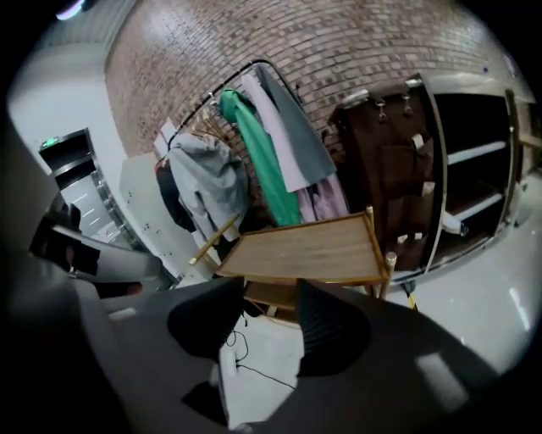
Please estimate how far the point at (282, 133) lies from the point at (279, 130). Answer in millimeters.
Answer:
18 millimeters.
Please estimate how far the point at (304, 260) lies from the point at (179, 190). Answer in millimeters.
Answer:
760 millimeters.
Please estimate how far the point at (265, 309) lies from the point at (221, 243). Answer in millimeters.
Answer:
582 millimeters.
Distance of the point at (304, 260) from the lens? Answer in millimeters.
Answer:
412 millimeters.
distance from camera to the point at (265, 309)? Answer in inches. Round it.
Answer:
30 inches.
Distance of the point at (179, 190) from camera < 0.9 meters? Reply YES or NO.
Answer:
YES.
